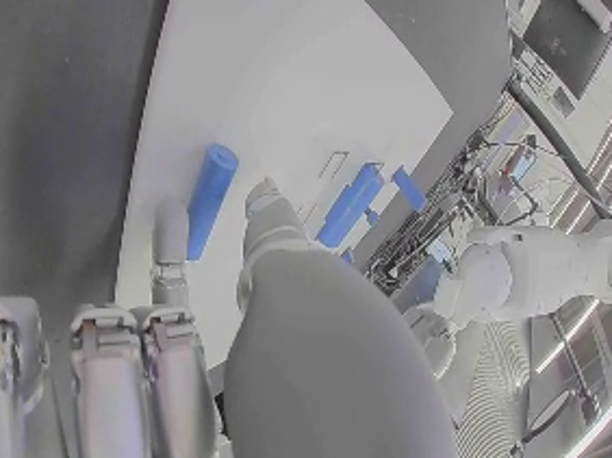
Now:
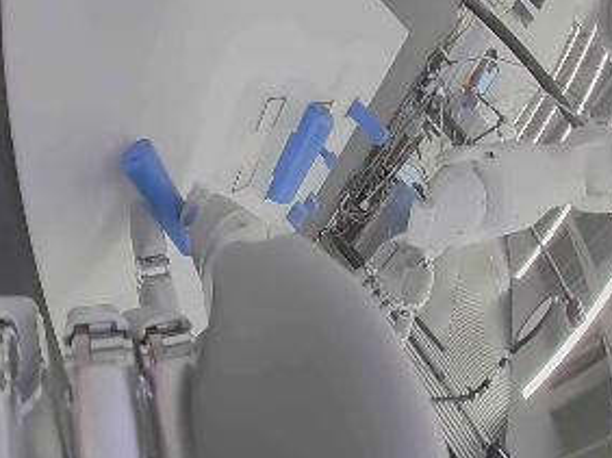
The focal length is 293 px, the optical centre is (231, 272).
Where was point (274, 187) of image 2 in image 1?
[323, 231]
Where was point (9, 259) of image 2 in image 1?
[103, 230]
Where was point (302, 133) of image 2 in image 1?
[355, 188]
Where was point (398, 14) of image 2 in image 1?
[445, 93]
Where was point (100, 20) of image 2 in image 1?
[230, 57]
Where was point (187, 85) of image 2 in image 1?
[275, 126]
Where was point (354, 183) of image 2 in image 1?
[387, 248]
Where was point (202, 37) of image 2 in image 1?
[294, 90]
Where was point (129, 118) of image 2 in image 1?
[229, 140]
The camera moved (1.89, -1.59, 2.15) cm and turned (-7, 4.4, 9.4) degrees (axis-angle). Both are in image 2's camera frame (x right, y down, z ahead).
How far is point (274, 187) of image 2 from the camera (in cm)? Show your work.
Same point in image 1: (323, 231)
Lens distortion: too large to triangulate
Depth ≈ 20.7 cm
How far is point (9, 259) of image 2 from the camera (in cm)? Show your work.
Same point in image 1: (103, 230)
Lens distortion: too large to triangulate
Depth ≈ 10.2 cm
